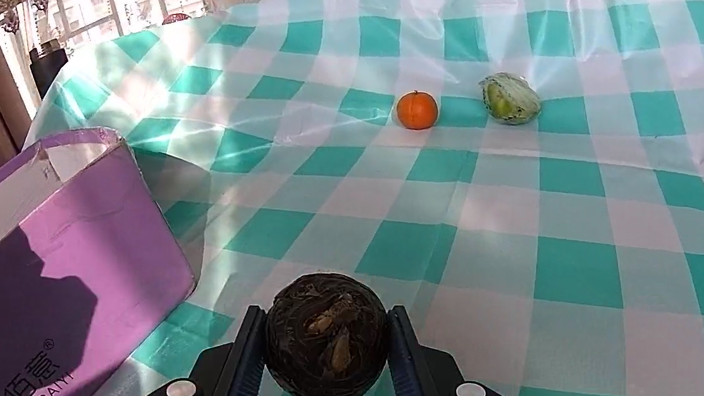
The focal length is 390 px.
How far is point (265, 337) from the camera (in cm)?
11.2
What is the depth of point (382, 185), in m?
0.327
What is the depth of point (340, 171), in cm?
36.5
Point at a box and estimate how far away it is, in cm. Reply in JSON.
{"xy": [8, 309], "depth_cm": 15.0}
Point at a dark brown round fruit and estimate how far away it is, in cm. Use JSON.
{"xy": [326, 347], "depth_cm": 10.3}
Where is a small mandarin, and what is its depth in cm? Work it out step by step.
Pixel: (417, 110)
Edge pixels: (393, 111), (438, 111)
Span in pixels = 438 - 393 = 45 px
Physical span ≈ 4.8 cm
Depth = focal length * physical span / span in pixels = 390 * 4.8 / 45 = 41.6 cm
